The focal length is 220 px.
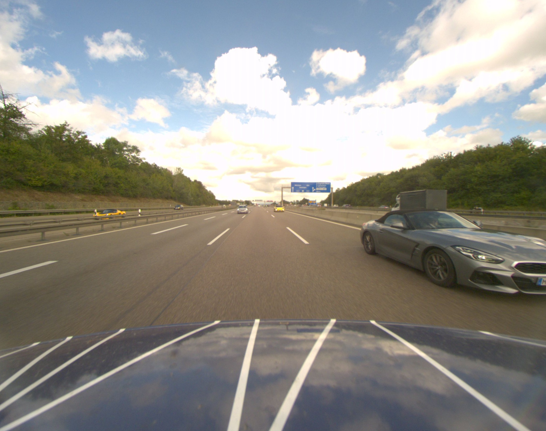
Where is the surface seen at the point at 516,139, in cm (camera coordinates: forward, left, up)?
(6066, -6059, 1916)

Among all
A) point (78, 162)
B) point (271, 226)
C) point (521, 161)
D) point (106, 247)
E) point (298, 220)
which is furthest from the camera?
point (521, 161)

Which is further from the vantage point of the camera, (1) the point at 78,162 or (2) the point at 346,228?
(1) the point at 78,162

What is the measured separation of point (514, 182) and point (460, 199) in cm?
4085

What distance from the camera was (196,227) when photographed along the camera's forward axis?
16166mm

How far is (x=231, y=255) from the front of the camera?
732 centimetres

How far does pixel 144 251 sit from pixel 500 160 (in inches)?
3025

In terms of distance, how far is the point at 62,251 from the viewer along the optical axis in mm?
8016

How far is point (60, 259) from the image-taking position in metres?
6.78

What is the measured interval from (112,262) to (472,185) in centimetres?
7261

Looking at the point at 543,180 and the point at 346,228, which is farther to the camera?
the point at 543,180

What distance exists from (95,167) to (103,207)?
768cm

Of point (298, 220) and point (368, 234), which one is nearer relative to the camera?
point (368, 234)

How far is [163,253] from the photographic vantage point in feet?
25.0

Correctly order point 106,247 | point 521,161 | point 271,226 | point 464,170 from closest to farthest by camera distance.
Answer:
point 106,247 < point 271,226 < point 521,161 < point 464,170

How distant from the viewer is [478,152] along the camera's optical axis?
209 ft

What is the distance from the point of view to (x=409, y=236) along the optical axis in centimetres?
635

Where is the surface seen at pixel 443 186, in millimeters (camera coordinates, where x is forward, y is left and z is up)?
(67345, -47729, 8254)

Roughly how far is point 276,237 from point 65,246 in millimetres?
9567

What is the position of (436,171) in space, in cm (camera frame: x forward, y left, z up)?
(7568, -5173, 1424)

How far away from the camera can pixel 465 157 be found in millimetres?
70974

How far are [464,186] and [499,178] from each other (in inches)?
289

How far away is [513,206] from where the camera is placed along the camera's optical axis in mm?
47078
